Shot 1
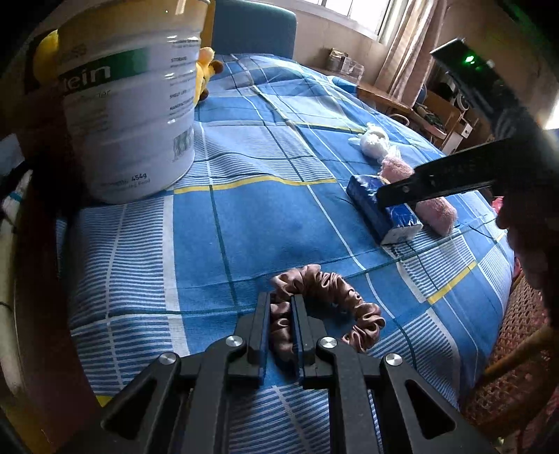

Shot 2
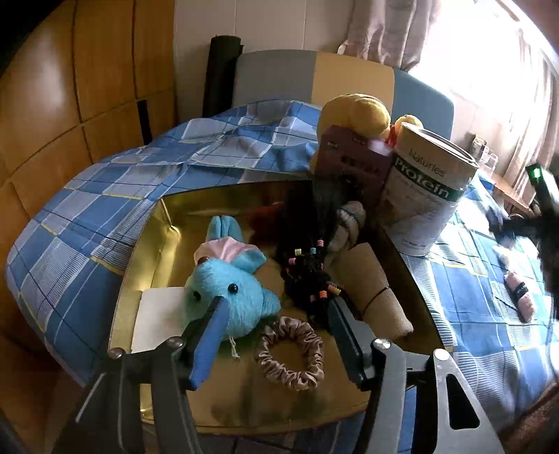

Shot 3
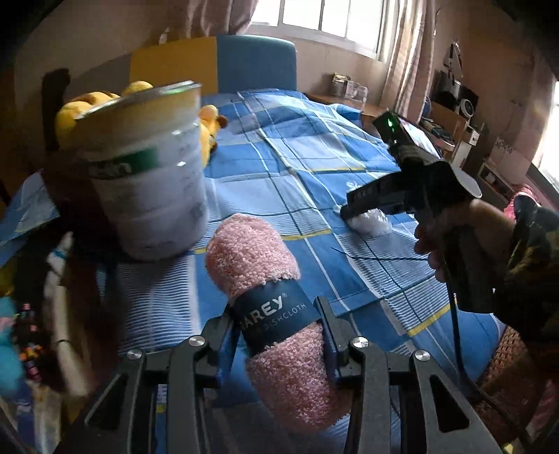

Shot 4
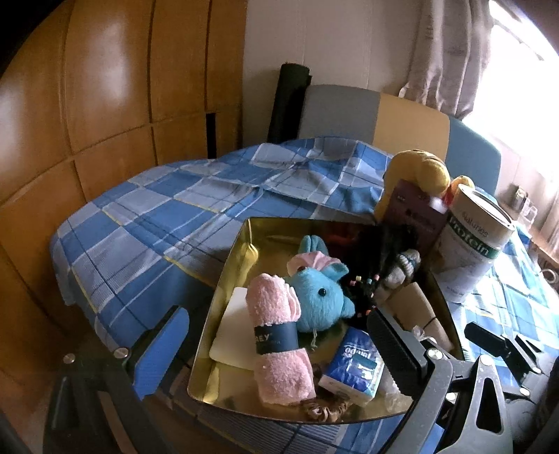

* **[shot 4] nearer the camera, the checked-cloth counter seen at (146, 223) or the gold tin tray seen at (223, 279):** gold tin tray
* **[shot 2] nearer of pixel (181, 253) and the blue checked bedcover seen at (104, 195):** pixel (181, 253)
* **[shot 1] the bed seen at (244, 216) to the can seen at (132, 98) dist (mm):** 123
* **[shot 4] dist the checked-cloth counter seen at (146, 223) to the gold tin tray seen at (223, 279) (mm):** 285
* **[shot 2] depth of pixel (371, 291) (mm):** 184
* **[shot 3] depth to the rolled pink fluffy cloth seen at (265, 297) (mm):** 95
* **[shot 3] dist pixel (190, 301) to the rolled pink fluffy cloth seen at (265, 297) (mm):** 114
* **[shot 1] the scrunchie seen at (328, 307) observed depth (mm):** 127
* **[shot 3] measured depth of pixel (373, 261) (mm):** 235
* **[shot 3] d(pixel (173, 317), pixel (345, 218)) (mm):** 238
